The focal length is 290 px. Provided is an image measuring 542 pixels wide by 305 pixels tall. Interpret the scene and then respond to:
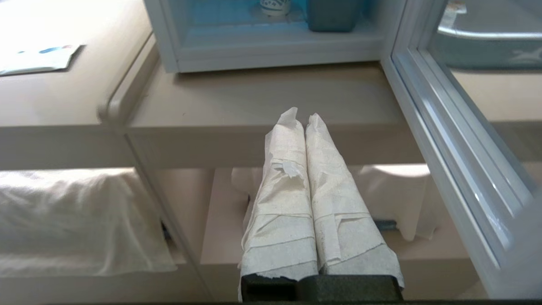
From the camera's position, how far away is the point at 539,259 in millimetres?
173

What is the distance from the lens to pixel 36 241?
0.780m

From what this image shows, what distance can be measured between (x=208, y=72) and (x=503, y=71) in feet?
1.625

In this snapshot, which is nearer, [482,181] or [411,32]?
[482,181]

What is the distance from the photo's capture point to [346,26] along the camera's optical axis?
0.452 meters

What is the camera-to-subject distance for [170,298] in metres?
0.957

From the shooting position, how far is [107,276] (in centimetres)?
77.1

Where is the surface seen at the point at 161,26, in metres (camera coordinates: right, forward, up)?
(-0.154, 0.414, 0.176)

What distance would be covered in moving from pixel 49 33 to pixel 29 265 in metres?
0.593

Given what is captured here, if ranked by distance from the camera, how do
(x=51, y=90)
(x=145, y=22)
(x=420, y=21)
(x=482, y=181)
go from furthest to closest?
(x=145, y=22) → (x=51, y=90) → (x=420, y=21) → (x=482, y=181)

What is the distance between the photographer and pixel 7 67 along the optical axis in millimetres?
503

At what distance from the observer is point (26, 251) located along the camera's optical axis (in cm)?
79.1

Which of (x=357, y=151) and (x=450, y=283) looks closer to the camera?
(x=357, y=151)

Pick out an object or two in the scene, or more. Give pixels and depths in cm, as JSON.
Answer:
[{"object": "fridge", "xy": [276, 52], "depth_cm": 45.7}, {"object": "door", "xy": [458, 137], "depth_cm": 27.8}]

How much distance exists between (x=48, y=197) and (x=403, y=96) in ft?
2.675

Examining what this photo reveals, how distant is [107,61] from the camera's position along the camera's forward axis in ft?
1.707

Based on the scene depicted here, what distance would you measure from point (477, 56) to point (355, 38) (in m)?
0.211

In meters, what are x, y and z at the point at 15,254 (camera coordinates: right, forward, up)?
(-0.677, 0.790, -0.269)
